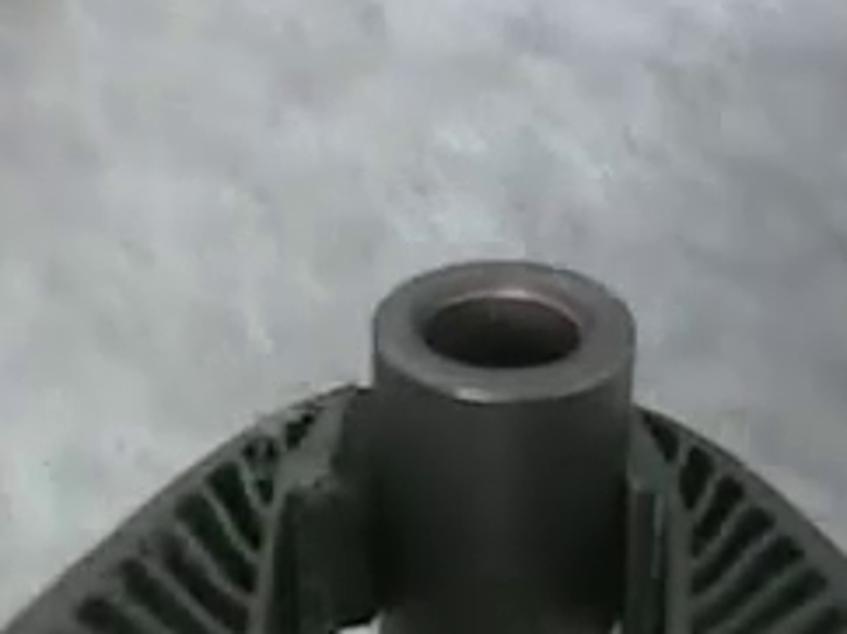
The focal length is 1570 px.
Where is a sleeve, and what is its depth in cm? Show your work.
Location: (498, 502)
Edges: (367, 511), (626, 532)
Apparent size = sqrt((626 - 367)^2 + (532 - 511)^2) = 260 px
True size ≈ 2.1 cm
Depth = focal length * true size / apparent size = 1570 * 2.1 / 260 = 12.7 cm
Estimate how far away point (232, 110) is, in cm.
27.5
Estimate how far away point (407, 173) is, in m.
0.28
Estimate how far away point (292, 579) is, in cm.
11.6
